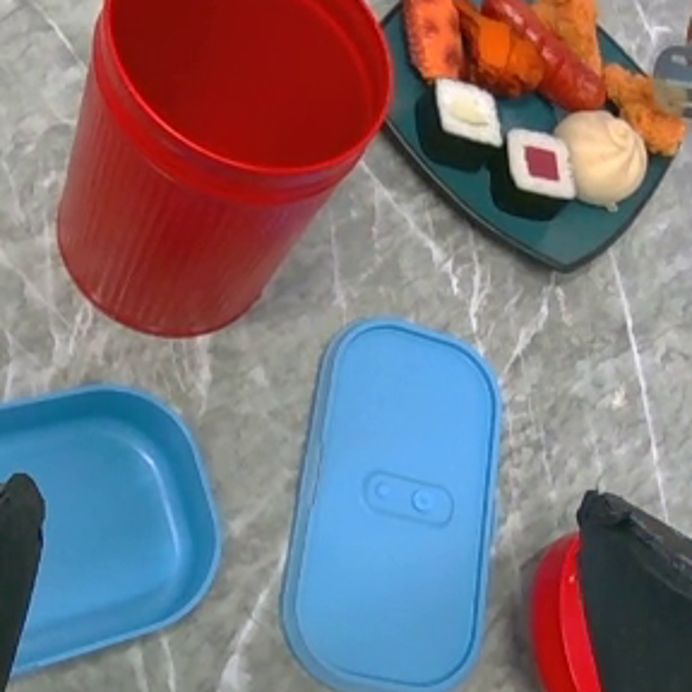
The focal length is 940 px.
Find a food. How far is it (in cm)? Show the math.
Location: (604, 150)
Edge pixels: (590, 110), (621, 201)
Span in pixels = sqrt((621 - 590)^2 + (201 - 110)^2) = 96 px
Actual span: about 5.6 cm
Depth = focal length * actual span / span in pixels = 940 * 5.6 / 96 = 54.8 cm
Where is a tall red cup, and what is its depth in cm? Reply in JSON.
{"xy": [241, 78], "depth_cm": 40.0}
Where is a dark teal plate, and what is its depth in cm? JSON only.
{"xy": [568, 241], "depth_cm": 53.6}
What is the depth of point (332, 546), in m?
0.441
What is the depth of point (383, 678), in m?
0.430
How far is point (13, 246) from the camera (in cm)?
43.6
